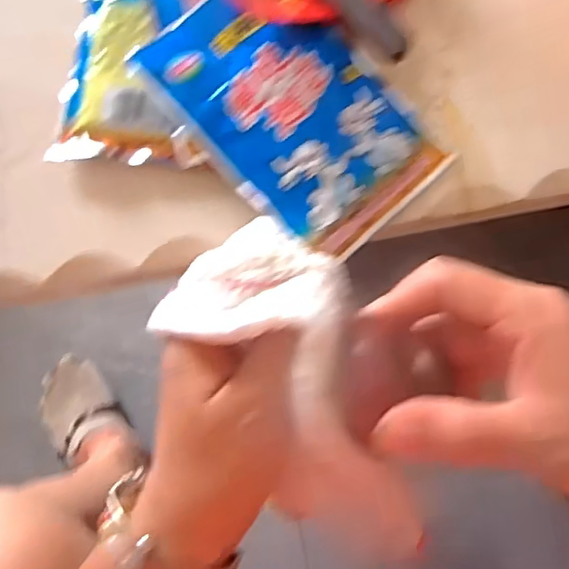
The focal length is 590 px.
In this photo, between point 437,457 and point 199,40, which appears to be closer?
point 437,457

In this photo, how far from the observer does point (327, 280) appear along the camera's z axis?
20.5cm

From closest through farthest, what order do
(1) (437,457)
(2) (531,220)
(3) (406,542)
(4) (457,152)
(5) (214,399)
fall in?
1. (1) (437,457)
2. (5) (214,399)
3. (3) (406,542)
4. (4) (457,152)
5. (2) (531,220)

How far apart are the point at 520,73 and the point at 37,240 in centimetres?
26.8

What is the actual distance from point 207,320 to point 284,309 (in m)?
0.03

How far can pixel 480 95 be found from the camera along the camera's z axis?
12.32 inches

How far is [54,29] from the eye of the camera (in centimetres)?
34.3

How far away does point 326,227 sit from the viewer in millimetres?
284

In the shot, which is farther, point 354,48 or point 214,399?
point 354,48

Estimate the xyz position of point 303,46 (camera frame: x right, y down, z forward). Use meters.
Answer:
(0.009, -0.117, 0.289)

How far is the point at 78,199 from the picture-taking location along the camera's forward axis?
0.31m

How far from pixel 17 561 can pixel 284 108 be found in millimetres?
279

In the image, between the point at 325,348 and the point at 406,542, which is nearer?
the point at 325,348

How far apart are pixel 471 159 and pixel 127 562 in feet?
0.80

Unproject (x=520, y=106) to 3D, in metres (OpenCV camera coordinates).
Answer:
(0.125, -0.094, 0.311)

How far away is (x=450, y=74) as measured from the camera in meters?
0.32

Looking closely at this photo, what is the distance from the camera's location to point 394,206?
29.9 centimetres

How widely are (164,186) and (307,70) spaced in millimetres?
94

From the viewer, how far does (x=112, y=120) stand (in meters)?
0.30

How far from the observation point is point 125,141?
11.98 inches

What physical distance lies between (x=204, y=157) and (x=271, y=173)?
0.111ft

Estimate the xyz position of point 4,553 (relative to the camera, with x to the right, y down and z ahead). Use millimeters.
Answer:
(-148, 142, 315)

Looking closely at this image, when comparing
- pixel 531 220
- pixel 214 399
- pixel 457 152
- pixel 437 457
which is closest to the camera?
pixel 437 457
